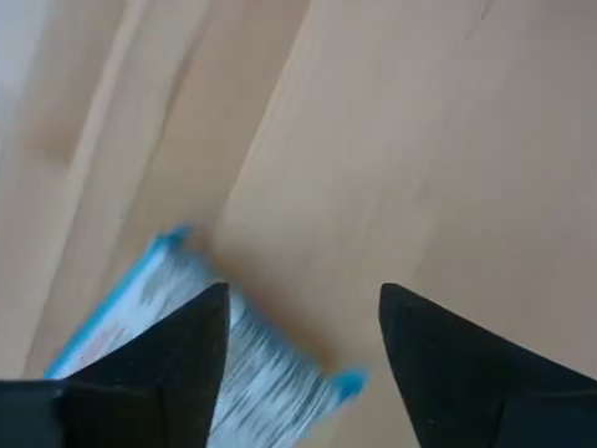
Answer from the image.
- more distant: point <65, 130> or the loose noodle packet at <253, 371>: Point <65, 130>.
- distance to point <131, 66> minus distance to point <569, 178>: 3.3 centimetres.
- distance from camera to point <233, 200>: 20.2 centimetres.
